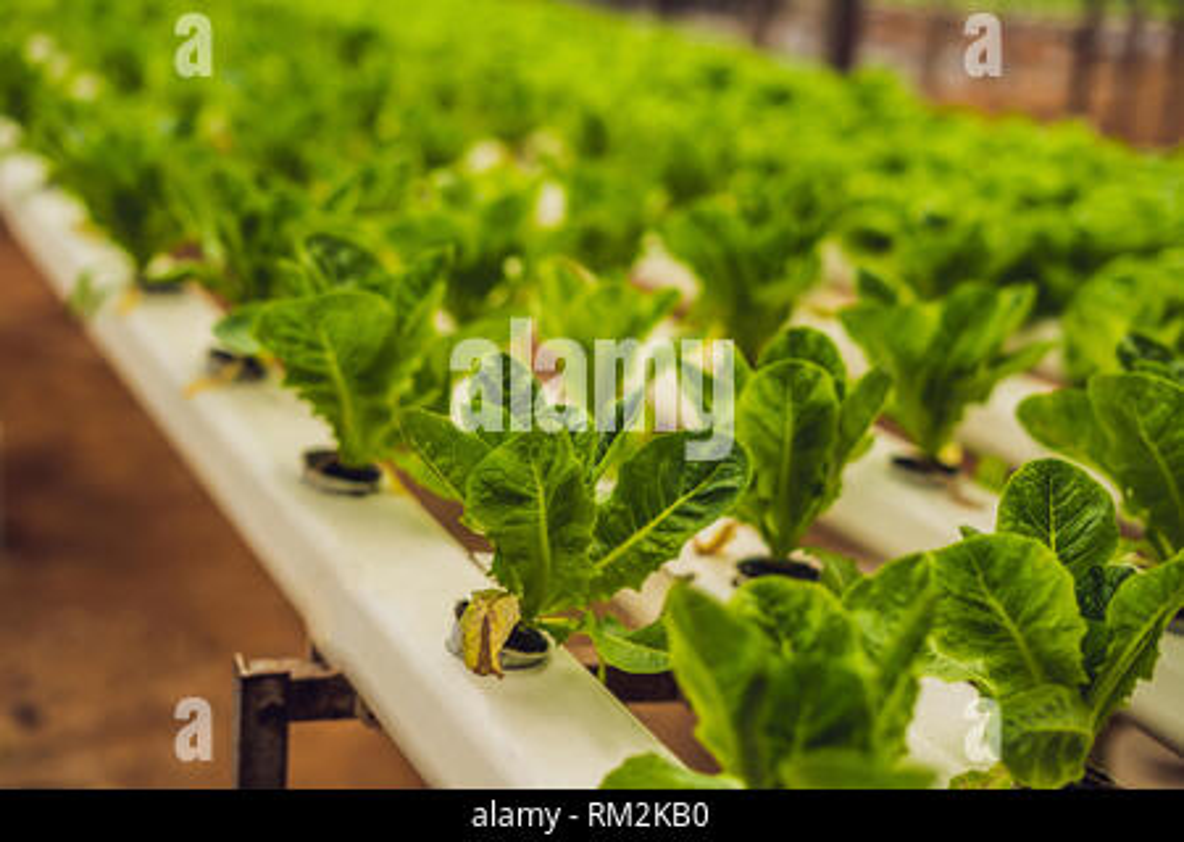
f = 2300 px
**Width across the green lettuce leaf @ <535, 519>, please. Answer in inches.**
2.5

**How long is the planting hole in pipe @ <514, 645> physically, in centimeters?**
5.2

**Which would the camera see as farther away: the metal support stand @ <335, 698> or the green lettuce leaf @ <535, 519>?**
metal support stand

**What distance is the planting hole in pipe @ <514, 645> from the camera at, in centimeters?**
121.5

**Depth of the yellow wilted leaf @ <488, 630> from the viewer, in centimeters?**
119.6

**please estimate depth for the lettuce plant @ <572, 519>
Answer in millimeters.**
1168

